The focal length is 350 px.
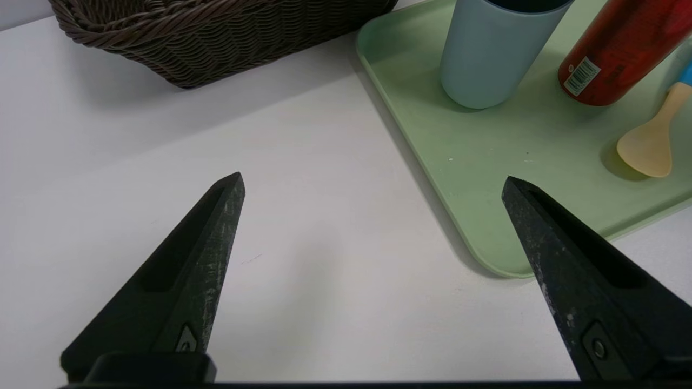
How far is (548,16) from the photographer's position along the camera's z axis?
0.673 ft

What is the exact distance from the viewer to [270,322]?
0.797 ft

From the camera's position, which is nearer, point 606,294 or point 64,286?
point 606,294

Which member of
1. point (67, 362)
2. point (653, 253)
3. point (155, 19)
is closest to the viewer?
point (67, 362)

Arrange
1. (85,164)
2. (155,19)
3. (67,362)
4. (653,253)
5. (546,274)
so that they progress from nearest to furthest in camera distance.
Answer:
(67,362)
(546,274)
(155,19)
(653,253)
(85,164)

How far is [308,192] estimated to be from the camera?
0.280 m

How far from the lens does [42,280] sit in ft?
0.855

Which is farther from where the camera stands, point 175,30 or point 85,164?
point 85,164

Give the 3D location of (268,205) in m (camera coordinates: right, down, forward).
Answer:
(-0.061, 0.006, 0.278)

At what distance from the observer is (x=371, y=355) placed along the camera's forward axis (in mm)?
232

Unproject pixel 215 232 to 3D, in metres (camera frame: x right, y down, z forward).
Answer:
(-0.035, 0.009, 0.093)

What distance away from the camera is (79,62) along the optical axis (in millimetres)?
344

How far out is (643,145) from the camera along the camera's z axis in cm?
27.4

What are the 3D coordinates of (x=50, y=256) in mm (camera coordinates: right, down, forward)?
(-229, 46, 267)

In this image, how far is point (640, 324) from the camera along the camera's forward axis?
0.065 metres

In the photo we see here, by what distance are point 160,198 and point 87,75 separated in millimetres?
166

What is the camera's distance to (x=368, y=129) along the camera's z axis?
0.989ft

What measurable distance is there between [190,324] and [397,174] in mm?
226

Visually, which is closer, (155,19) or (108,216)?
(155,19)

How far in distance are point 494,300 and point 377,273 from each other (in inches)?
3.30

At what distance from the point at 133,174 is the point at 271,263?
0.479 feet

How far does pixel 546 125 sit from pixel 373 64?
0.161m

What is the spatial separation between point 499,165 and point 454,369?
157 mm
